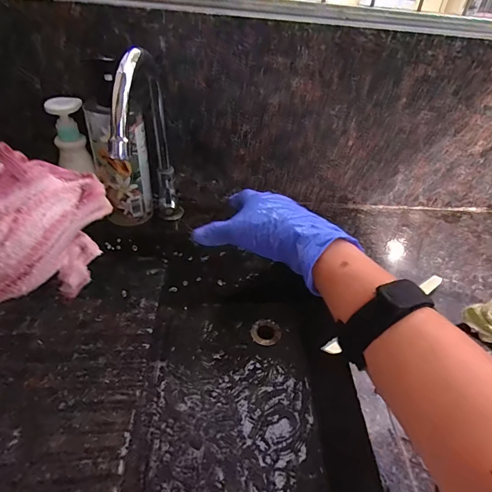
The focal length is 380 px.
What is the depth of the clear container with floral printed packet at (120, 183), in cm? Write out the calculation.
Edges: (105, 107), (130, 226)
Real size ≈ 18.3 cm
Size in the image = sqrt((130 - 105)^2 + (226 - 107)^2) = 122 px
Distance = focal length * real size / size in the image = 380 * 18.3 / 122 = 57.0 cm
